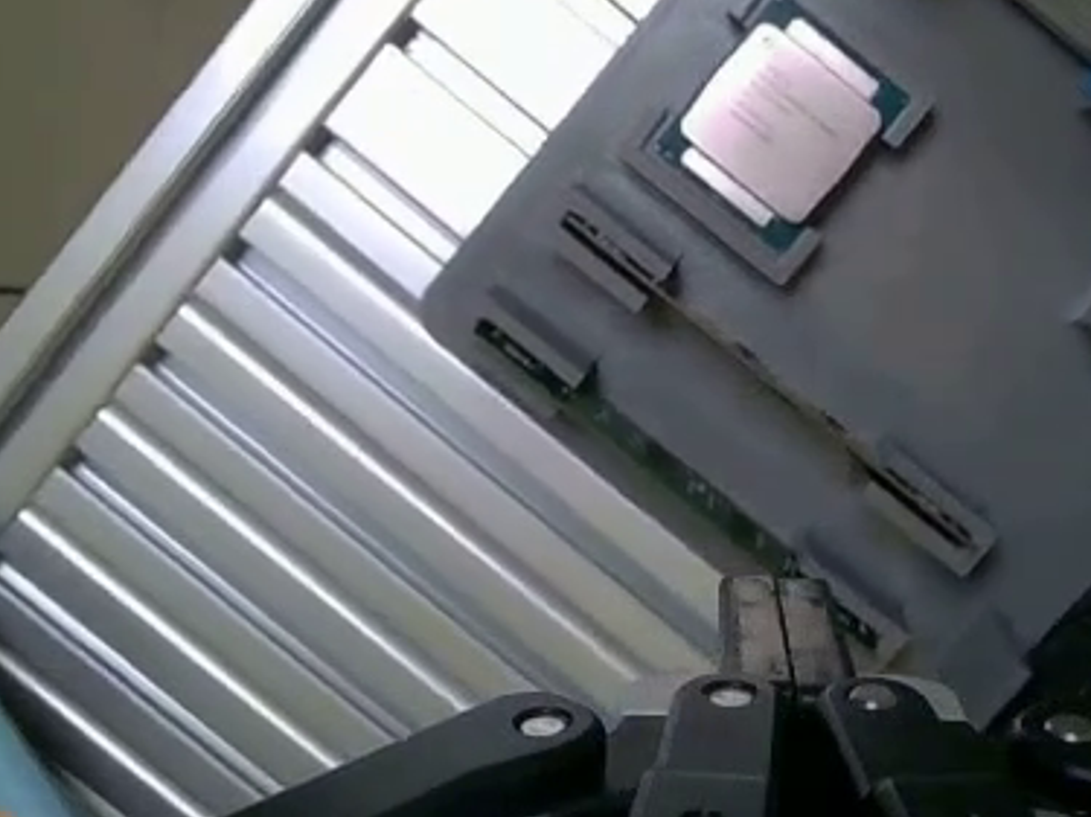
For a two-finger grasp, how wide is the processor chip seen at 781,117? It's about 43 mm across.
